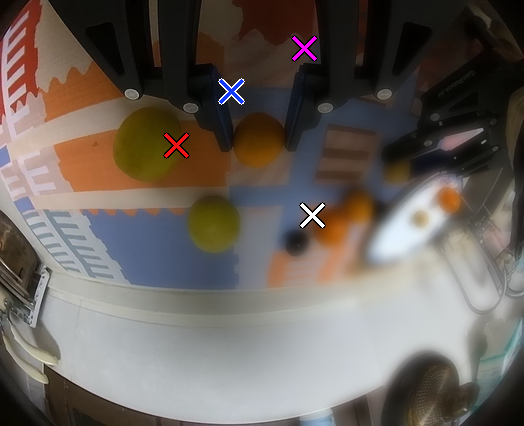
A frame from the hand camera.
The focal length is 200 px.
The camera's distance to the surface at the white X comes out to 21.5 centimeters.
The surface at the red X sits 11.5 centimeters from the camera.
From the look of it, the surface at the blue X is 12.4 centimeters from the camera.
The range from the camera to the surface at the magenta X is 10.6 centimeters.
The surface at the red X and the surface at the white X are 15.7 centimeters apart.
